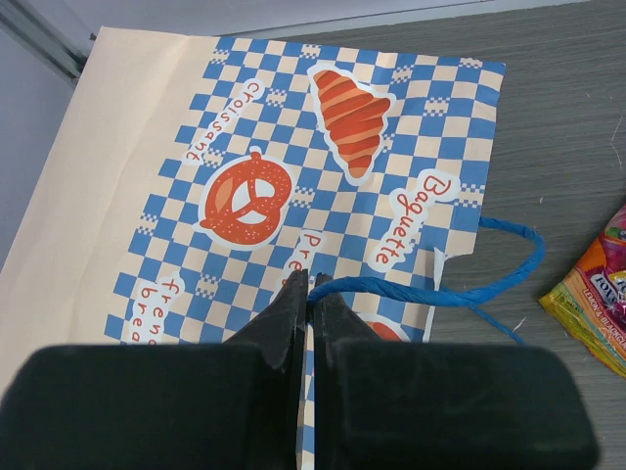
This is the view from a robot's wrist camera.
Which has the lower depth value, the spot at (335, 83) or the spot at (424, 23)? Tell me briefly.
The spot at (335, 83), by the look of it.

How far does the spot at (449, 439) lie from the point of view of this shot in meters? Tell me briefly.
That's 0.029 m.

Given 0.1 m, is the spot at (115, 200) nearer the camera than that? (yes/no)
no

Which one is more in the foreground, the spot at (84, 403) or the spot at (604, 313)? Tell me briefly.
The spot at (84, 403) is in front.

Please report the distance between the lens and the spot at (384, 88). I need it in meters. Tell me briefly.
Around 0.263 m.

